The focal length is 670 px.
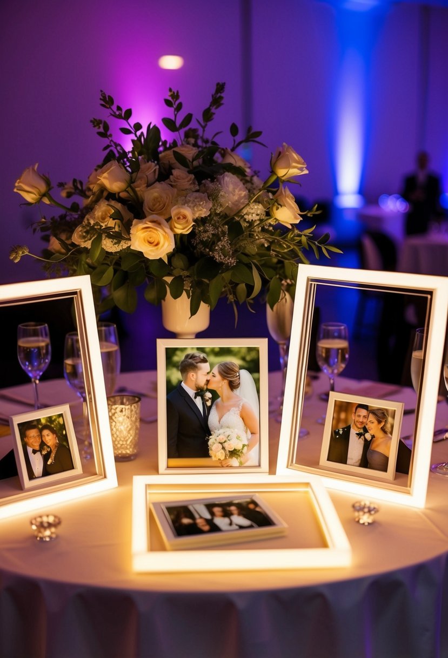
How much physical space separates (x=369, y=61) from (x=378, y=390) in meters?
11.3

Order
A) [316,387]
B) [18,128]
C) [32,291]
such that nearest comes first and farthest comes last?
[32,291] → [316,387] → [18,128]

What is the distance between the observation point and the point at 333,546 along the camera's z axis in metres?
1.18

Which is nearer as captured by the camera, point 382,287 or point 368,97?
point 382,287

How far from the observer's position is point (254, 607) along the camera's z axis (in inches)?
43.7

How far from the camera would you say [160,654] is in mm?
1134

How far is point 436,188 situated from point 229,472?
954cm

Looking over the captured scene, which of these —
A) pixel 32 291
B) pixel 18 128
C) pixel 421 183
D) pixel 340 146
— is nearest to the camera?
pixel 32 291

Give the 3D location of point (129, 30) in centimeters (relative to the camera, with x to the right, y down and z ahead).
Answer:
(-122, -384, 859)

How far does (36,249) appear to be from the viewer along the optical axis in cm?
769

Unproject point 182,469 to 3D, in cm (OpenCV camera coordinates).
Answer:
(-9, 32, 150)

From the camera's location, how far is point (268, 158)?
10930mm

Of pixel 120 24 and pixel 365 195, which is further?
pixel 365 195

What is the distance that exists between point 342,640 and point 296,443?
0.46 meters

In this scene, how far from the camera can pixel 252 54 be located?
10141mm

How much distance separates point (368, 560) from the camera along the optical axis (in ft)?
3.95

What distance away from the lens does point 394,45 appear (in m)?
12.1

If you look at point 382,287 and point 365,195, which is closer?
point 382,287

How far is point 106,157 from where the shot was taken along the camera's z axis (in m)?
1.81

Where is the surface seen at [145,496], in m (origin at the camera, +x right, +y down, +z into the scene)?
(-0.16, 0.34, 1.36)

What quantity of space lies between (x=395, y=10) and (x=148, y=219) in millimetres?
12272

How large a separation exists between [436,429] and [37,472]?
1.11 metres

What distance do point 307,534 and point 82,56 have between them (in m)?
8.03
